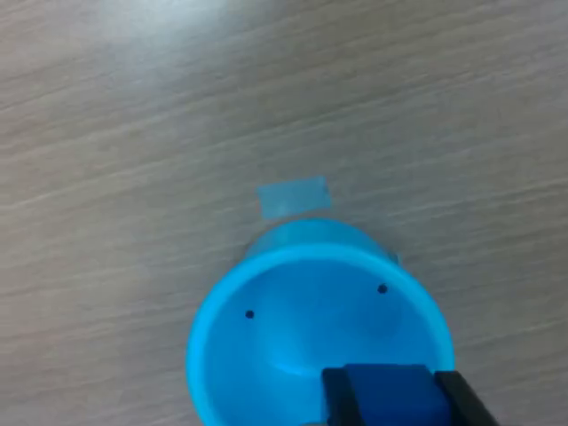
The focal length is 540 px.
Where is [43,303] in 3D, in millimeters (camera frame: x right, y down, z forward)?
(-124, 46, 282)

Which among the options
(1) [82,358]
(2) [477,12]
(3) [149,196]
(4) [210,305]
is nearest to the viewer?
(4) [210,305]

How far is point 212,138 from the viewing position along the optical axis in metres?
0.258

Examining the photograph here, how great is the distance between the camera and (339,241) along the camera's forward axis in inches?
7.68

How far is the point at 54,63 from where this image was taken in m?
0.253

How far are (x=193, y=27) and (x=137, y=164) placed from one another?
0.069 metres

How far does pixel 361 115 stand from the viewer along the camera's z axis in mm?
253

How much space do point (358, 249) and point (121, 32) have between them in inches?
5.90

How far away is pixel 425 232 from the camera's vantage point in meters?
0.265

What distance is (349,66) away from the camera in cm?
24.8

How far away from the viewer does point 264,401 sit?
243 millimetres

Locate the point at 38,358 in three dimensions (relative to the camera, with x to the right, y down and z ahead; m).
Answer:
(-0.129, 0.076, 0.290)

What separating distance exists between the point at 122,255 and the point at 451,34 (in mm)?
188

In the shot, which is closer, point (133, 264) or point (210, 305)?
point (210, 305)

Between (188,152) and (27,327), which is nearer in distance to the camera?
(188,152)

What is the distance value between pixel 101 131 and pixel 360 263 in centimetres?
14.4

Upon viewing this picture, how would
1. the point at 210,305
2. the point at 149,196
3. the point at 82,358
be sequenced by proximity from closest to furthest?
the point at 210,305, the point at 149,196, the point at 82,358

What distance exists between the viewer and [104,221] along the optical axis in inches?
10.64

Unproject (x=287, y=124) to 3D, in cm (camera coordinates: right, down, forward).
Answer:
(0.2, -4.2, 25.5)

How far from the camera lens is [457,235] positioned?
265 millimetres

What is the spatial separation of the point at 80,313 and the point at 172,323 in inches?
1.88

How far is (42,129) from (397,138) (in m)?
0.168

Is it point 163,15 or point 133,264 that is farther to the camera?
point 133,264
